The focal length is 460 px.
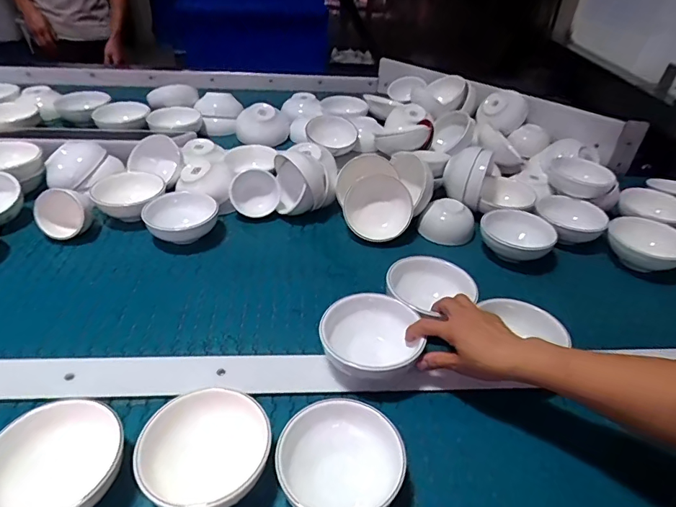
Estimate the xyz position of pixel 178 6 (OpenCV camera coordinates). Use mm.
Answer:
(-641, -992, 1840)

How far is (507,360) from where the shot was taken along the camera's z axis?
449mm

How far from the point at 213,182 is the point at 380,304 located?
0.40 m

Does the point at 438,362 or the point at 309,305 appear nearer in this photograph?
the point at 438,362

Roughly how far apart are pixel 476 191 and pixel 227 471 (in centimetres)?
63.3

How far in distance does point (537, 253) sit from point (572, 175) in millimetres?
236

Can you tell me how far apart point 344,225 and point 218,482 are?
45.1cm

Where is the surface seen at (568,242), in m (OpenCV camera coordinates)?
(0.381, -0.018, 0.757)

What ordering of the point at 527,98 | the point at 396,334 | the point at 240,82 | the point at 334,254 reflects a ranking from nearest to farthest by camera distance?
the point at 396,334
the point at 334,254
the point at 527,98
the point at 240,82

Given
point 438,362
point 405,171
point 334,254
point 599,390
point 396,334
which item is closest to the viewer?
point 599,390

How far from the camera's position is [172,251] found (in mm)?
709

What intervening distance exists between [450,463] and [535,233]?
421 millimetres

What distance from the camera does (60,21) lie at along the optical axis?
170.5cm

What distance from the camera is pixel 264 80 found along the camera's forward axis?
1.29 meters

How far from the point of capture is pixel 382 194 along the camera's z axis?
79.2 centimetres

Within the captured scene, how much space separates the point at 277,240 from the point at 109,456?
416 mm

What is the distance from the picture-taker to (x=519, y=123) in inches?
42.25

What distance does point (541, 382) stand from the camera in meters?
0.43

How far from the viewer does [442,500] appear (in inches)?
16.95

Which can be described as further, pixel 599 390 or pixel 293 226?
pixel 293 226

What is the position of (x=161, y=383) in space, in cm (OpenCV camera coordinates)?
(-19.9, 14.7, 51.8)

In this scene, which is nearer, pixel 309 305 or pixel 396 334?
pixel 396 334

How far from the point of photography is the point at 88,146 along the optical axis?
0.80 metres
